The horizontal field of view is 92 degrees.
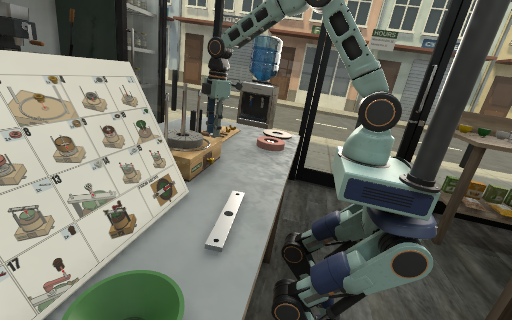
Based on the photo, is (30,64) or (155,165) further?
(155,165)

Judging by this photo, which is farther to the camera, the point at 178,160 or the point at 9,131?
the point at 178,160

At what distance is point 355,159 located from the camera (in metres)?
0.711

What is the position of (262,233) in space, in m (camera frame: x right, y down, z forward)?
(0.012, 0.140, 0.477)

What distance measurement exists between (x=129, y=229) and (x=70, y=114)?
193 mm

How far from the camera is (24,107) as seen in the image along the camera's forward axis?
0.312 meters

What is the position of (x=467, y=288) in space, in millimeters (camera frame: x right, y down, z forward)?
(1334, 810, 1579)

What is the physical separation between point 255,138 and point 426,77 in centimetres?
198.0

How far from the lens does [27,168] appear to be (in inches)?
11.66

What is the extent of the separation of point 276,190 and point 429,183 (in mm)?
360

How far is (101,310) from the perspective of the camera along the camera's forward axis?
0.264m

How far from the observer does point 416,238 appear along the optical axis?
64.7cm

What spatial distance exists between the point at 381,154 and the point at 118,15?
2.150m

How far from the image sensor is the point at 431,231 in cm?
65.1

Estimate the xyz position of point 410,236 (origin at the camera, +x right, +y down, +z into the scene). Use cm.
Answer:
(40.0, 19.8, 64.8)

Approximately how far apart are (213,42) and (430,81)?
7.099ft

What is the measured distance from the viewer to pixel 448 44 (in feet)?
6.903

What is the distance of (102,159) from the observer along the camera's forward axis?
39.2cm

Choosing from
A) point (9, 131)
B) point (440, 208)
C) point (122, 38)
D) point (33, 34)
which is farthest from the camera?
point (440, 208)

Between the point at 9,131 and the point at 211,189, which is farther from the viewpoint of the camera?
the point at 211,189

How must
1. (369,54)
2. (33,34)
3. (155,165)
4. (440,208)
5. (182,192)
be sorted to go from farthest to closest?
(440,208) > (33,34) > (369,54) > (182,192) > (155,165)

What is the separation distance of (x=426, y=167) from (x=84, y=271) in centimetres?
67.9

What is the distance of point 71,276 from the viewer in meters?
0.306
